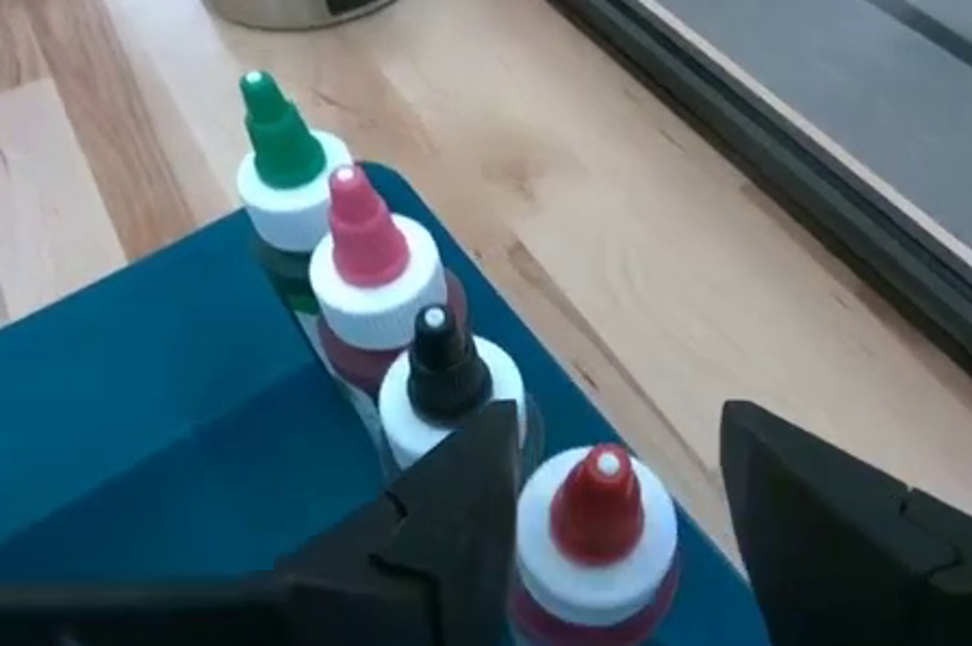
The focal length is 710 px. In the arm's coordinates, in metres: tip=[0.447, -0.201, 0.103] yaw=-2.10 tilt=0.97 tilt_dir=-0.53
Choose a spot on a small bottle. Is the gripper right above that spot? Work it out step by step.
Small bottle: at (456, 373)
Where the gripper would land: (586, 593)
Gap right in the image ≈ -0.027 m
Gap up in the image ≈ 0.011 m
Image right, in the arm's axes = (cos(yaw), sin(yaw)) = (cos(-2.10), sin(-2.10)) = (-0.505, -0.863)
Image up, in the arm's axes = (-sin(yaw), cos(yaw)) = (0.863, -0.505)
Move = gap right × image right + gap up × image up = -0.027 × (-0.505, -0.863) + 0.011 × (0.863, -0.505) = (0.023, 0.018) m
New position = tip + move = (0.447, -0.201) + (0.023, 0.018) = (0.470, -0.183) m
Length of the move = √(0.023² + 0.018²) = 0.029 m
Lined up (within 0.02 m)? 0.029 ≥ 0.02, so no
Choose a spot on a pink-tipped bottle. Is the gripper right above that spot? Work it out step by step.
Pink-tipped bottle: at (380, 276)
Where the gripper would land: (586, 593)
Gap right in the image ≈ -0.045 m
Gap up in the image ≈ 0.037 m
Image right, in the arm's axes = (cos(yaw), sin(yaw)) = (cos(-2.10), sin(-2.10)) = (-0.505, -0.863)
Image up, in the arm's axes = (-sin(yaw), cos(yaw)) = (0.863, -0.505)
Move = gap right × image right + gap up × image up = -0.045 × (-0.505, -0.863) + 0.037 × (0.863, -0.505) = (0.055, 0.020) m
New position = tip + move = (0.447, -0.201) + (0.055, 0.020) = (0.502, -0.181) m
Length of the move = √(0.055² + 0.020²) = 0.059 m
Lined up (within 0.02 m)? 0.059 ≥ 0.02, so no
